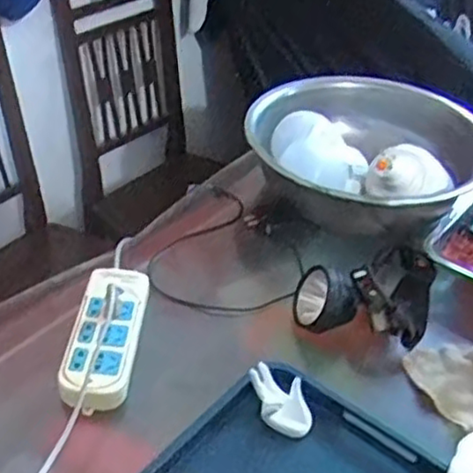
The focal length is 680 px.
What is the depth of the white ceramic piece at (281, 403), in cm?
73.6
